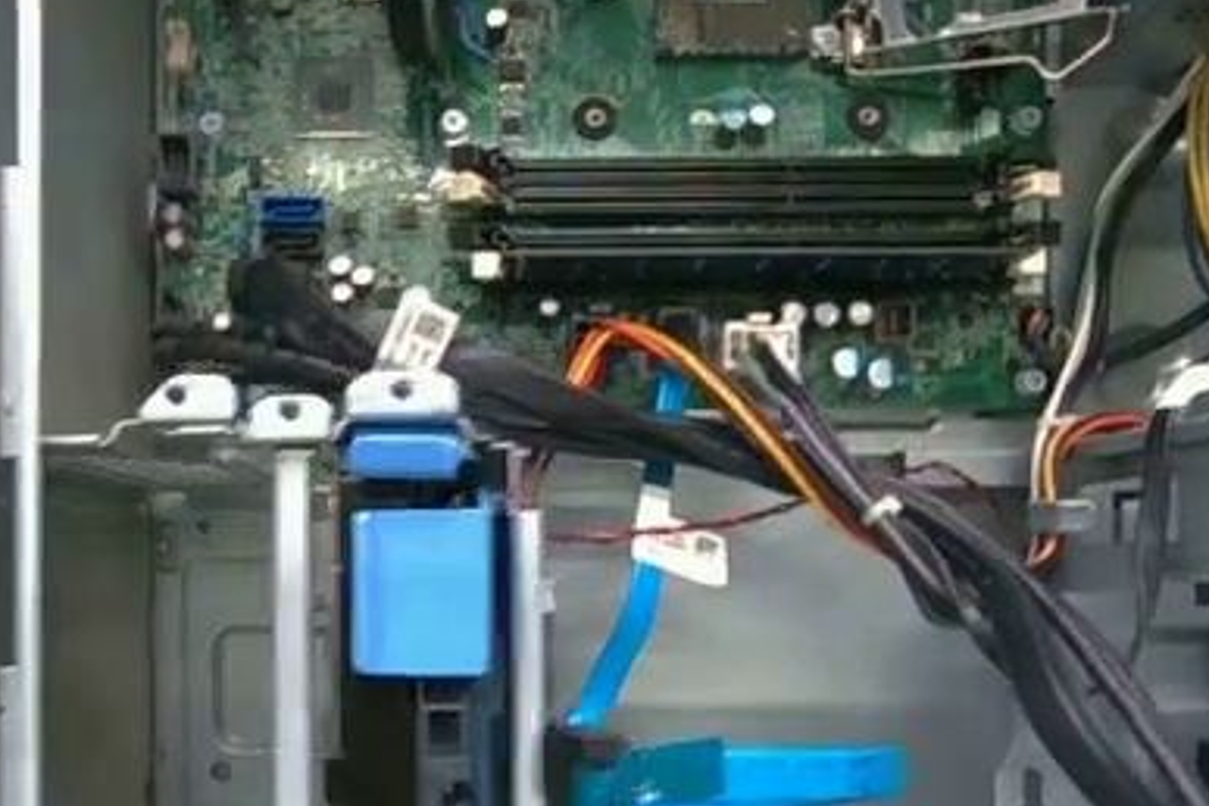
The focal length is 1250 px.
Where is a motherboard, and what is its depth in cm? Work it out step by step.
Location: (554, 42)
Opposite edges: (163, 50), (1049, 93)
Size in the image = √((1049 - 163)² + (93 - 50)²) = 887 px
True size ≈ 24.4 cm
Depth = focal length · true size / size in the image = 1250 · 24.4 / 887 = 34.4 cm
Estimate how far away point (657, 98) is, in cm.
34.1
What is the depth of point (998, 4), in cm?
33.7
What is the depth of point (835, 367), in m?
0.332
